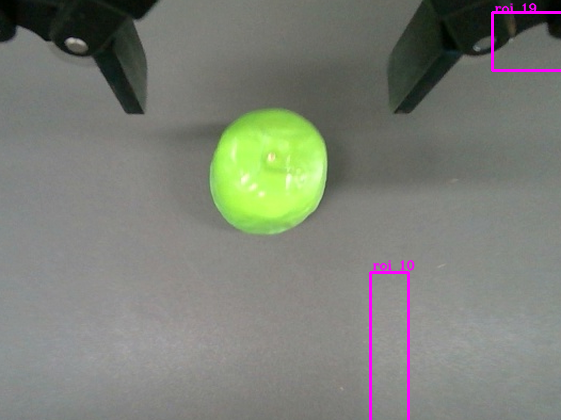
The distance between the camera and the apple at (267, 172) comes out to 22.7 cm.
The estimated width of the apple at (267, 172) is 6.8 cm.
